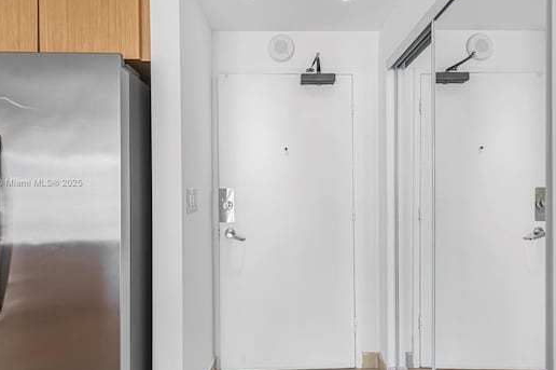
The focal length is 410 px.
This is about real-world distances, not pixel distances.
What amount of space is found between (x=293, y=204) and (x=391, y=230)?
28.5 inches

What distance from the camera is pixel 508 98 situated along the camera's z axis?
1.36 metres

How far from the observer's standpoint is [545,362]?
46.3 inches

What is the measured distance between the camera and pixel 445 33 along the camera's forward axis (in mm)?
1810

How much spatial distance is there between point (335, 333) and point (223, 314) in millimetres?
835

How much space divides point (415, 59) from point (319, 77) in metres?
0.74

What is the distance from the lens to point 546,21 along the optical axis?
3.73ft

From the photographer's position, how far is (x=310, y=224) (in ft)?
9.96

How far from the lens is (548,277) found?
1160mm

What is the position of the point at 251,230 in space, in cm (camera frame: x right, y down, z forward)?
(-19, 33, 302)

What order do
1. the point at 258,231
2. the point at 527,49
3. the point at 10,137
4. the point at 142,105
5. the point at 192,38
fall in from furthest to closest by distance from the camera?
the point at 258,231
the point at 192,38
the point at 142,105
the point at 10,137
the point at 527,49

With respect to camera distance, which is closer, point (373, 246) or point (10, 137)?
point (10, 137)

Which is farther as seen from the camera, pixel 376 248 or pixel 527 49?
pixel 376 248

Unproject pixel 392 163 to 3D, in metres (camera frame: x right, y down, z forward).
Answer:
(0.78, -0.15, 2.76)

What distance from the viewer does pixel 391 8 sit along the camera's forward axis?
2587 millimetres

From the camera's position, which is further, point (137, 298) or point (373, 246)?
point (373, 246)

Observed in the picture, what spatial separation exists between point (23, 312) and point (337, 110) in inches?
88.8

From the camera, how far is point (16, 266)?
1638 mm

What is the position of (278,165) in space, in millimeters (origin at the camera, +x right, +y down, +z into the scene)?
(6, -142, 3026)

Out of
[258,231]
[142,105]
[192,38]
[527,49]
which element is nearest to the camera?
[527,49]

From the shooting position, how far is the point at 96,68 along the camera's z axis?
1.68 m

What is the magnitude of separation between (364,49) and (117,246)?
2.26 m

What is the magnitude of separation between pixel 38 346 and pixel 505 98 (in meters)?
1.97
